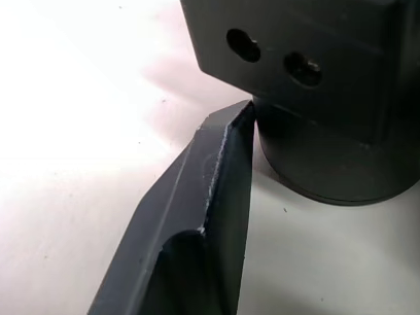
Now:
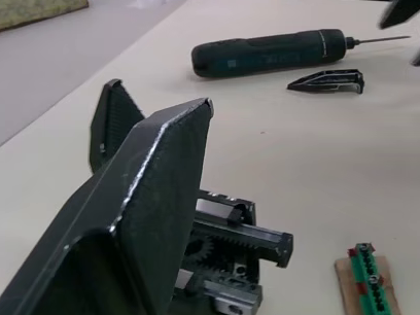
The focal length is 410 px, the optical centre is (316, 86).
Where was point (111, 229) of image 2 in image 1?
on the gripper
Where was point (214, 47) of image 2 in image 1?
out of view
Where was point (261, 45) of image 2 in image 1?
out of view
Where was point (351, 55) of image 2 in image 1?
out of view
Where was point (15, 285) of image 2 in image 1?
on the gripper
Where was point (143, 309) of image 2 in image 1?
on the gripper
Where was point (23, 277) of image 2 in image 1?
on the gripper
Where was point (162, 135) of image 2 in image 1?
on the gripper
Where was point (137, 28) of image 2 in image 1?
out of view
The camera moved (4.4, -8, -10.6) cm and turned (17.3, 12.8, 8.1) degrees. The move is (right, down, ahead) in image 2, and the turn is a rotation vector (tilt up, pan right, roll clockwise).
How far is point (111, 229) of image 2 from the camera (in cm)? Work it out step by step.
In image 1: it moves with the camera, so can't triangulate
Depth by eye ≈ 5.8 cm
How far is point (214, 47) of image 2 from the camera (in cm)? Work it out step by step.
In image 1: out of view, so can't triangulate
Depth by eye ≈ 42.7 cm
